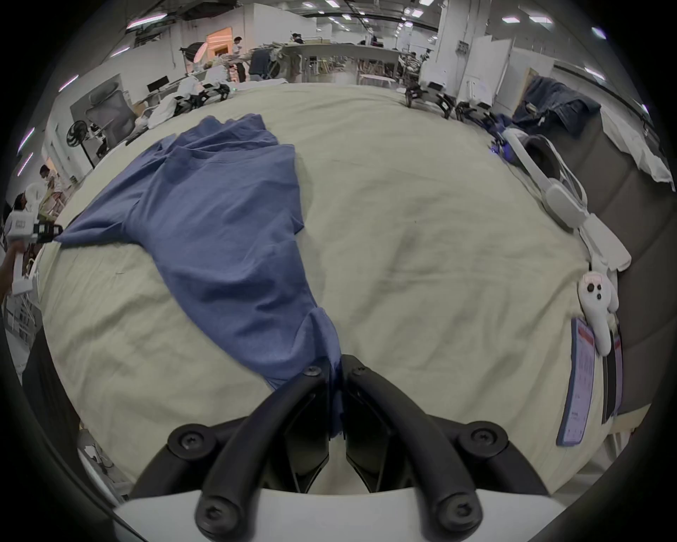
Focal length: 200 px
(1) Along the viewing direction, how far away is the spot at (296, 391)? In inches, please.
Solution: It's about 2.8 in away.
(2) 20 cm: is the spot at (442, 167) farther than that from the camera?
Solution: Yep.
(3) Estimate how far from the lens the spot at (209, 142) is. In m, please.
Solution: It's about 0.232 m away.
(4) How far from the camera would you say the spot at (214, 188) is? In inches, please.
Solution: The camera is 7.1 in from the spot at (214, 188).
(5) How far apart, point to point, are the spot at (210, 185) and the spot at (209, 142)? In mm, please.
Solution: ~130 mm
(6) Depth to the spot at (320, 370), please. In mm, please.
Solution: About 86 mm from the camera.
